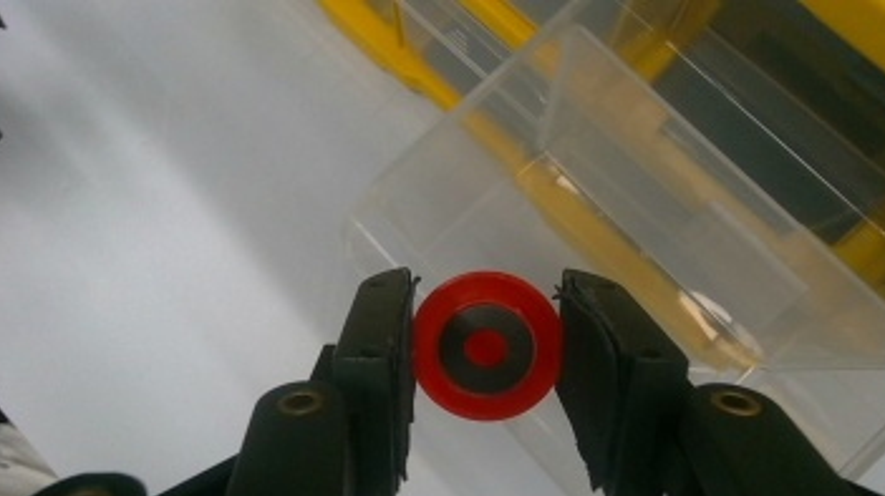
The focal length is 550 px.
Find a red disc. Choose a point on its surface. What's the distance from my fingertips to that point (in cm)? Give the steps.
Where the fingertips would meet: at (485, 344), depth ≈ 11.2 cm
Red disc: at (485, 288), depth ≈ 8.9 cm
Forward = object depth - fingertip depth = 8.9 - 11.2 = -2.3 cm
Right of the fingertips ≈ -0.2 cm
Down from the fingertips ≈ -1.1 cm
Distance = sqrt(forward^2 + right^2 + down^2) = sqrt((-2.3)^2 + (-0.2)^2 + (-1.1)^2) = 2.6 cm
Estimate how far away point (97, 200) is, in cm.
33.6
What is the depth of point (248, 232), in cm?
33.0
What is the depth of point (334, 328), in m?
0.318
